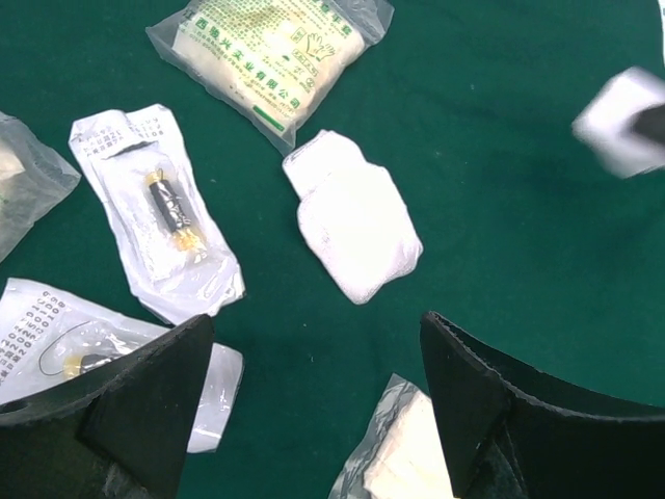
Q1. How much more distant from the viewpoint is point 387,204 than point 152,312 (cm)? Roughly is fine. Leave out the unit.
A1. 5

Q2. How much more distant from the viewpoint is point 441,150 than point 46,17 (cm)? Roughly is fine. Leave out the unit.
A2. 7

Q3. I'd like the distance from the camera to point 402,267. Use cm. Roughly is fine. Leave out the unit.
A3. 23

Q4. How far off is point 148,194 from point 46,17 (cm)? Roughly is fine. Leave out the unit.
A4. 10

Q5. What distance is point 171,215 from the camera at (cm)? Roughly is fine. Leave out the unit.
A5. 20

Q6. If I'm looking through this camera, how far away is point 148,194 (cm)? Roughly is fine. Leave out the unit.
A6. 20

